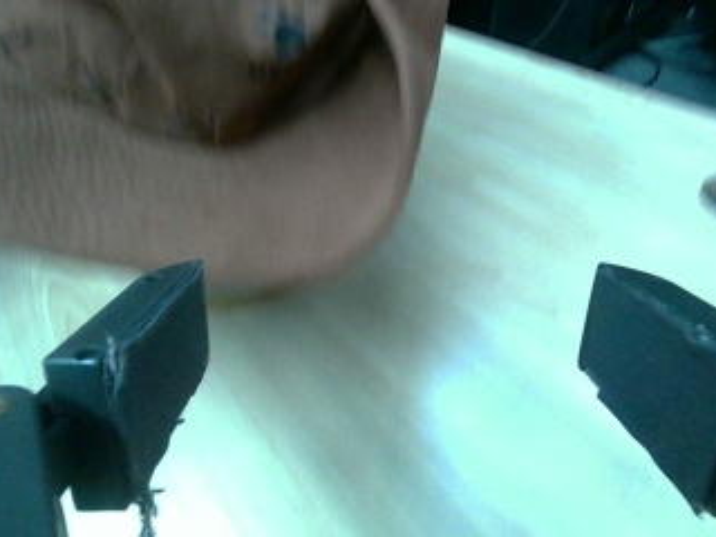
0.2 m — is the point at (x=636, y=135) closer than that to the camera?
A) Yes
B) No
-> B
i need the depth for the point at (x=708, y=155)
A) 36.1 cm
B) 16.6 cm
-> A
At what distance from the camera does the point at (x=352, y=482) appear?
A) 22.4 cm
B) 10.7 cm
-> A
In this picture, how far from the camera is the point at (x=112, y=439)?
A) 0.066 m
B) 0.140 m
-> A
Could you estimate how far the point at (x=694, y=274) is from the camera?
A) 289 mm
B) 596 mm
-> A
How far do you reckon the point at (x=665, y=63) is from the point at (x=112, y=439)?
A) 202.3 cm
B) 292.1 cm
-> A
